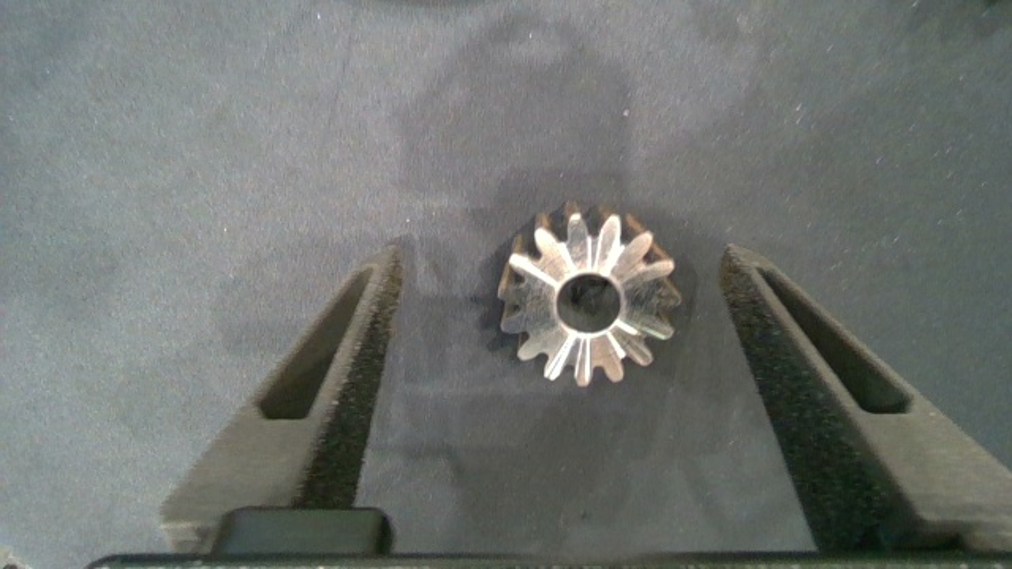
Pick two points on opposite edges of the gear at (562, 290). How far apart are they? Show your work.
Actual span: about 4.1 cm
Edge pixels: (501, 278), (665, 312)
Span in the image = sqrt((665 - 501)^2 + (312 - 278)^2) = 167 px
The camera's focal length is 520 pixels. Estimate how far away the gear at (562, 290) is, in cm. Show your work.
Distance = focal length * actual span / span in the image = 520 * 4.1 / 167 = 12.8 cm
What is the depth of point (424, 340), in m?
0.150
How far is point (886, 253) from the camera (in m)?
0.134
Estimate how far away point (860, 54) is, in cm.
12.1
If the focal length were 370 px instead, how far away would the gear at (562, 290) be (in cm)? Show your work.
Distance = focal length * actual span / span in the image = 370 * 4.1 / 167 = 9.1 cm
